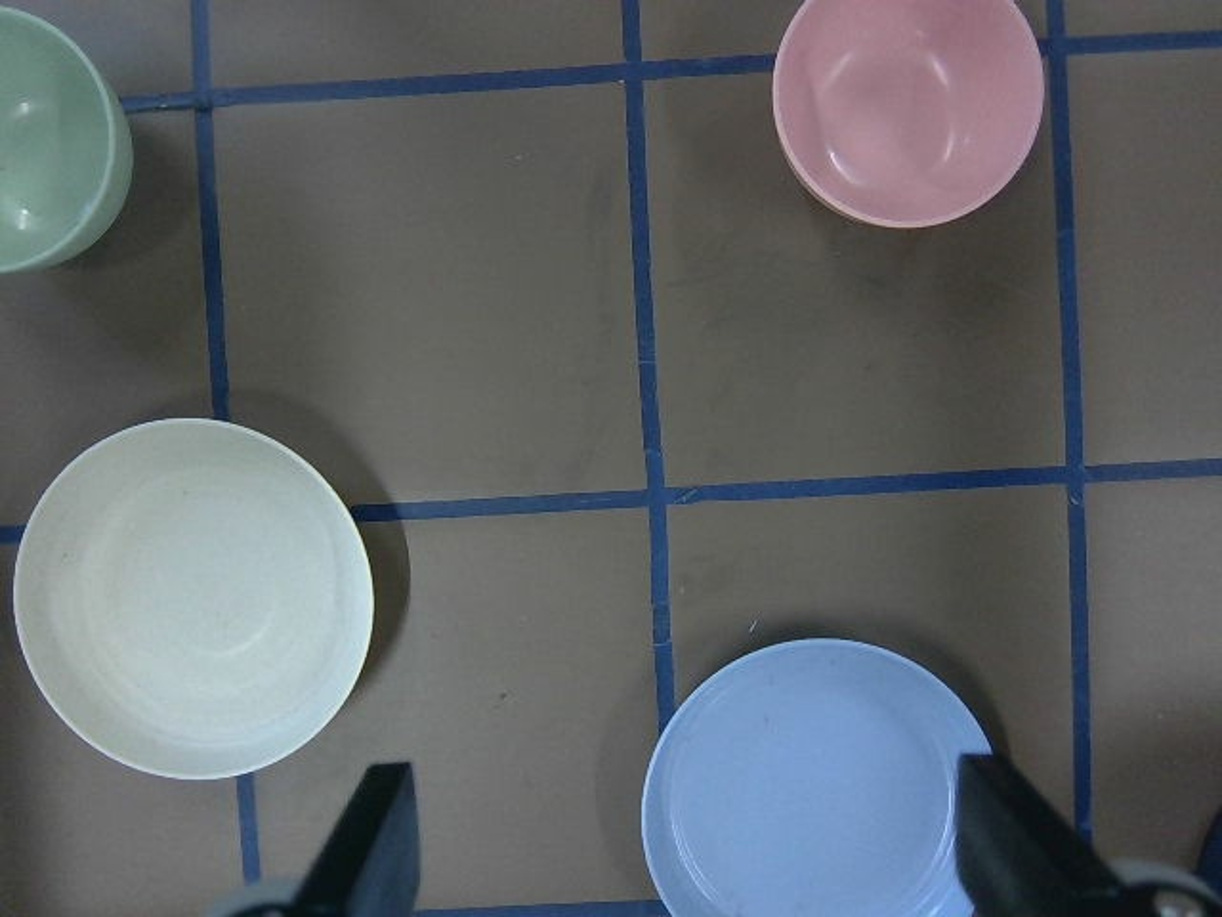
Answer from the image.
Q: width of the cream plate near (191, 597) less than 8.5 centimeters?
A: no
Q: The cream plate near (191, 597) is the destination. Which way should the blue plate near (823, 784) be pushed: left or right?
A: left
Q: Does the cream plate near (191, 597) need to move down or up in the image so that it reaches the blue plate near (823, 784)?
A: down
